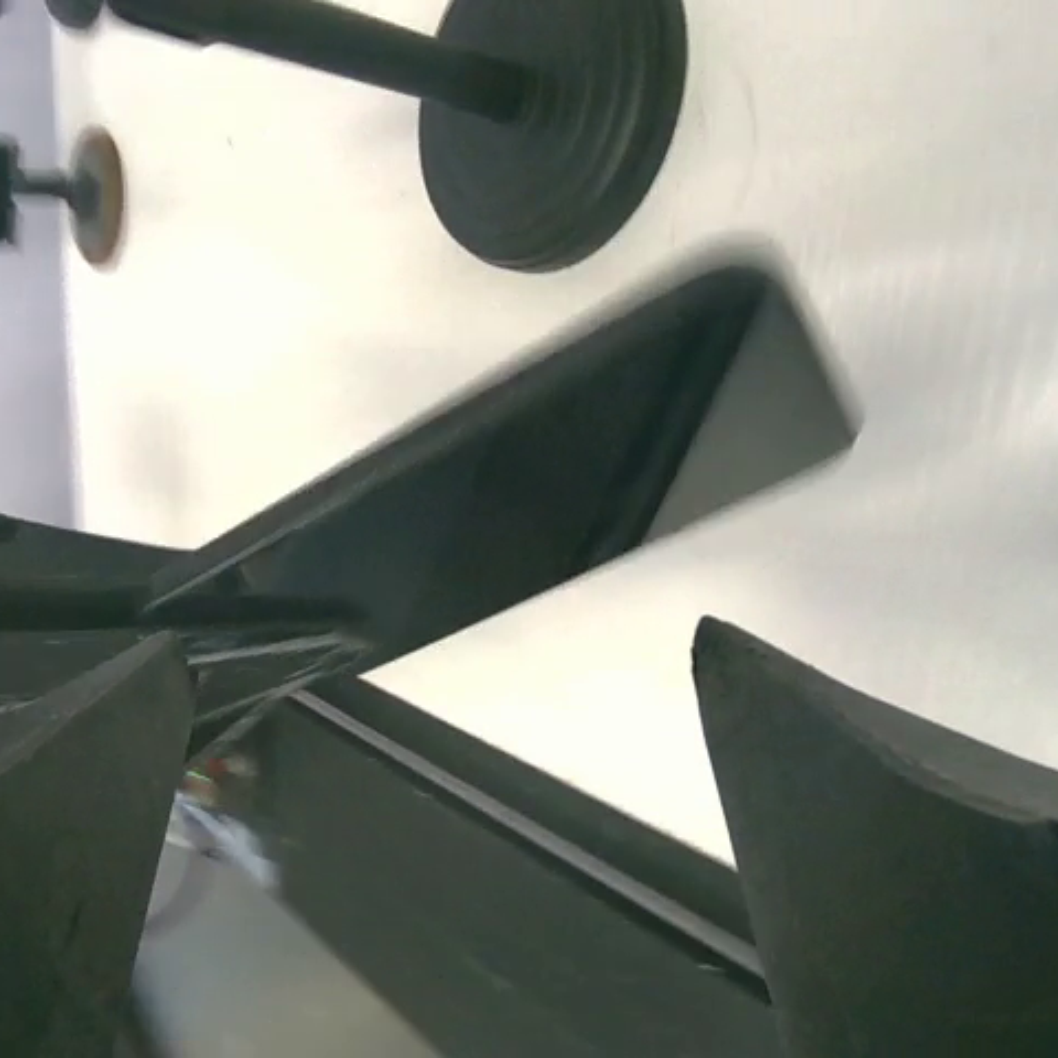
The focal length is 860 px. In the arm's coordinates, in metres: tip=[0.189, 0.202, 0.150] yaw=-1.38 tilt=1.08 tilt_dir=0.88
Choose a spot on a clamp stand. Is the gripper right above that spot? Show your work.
Clamp stand: at (552, 98)
Spot straight below the gripper: (836, 560)
Offset right in the picture ≈ -0.091 m
Offset up in the picture ≈ 0.142 m
Picture right, in the arm's axes = (cos(yaw), sin(yaw)) = (cos(-1.38), sin(-1.38)) = (0.190, -0.982)
Picture up, in the arm's axes = (-sin(yaw), cos(yaw)) = (0.982, 0.190)
Move = offset right · picture right + offset up · picture up = -0.091 · (0.190, -0.982) + 0.142 · (0.982, 0.190) = (0.122, 0.116) m
New position = tip + move = (0.189, 0.202) + (0.122, 0.116) = (0.311, 0.318) m
Distance to move = √(0.122² + 0.116²) = 0.168 m
Lined up (within 0.02 m)? 0.168 ≥ 0.02, so no
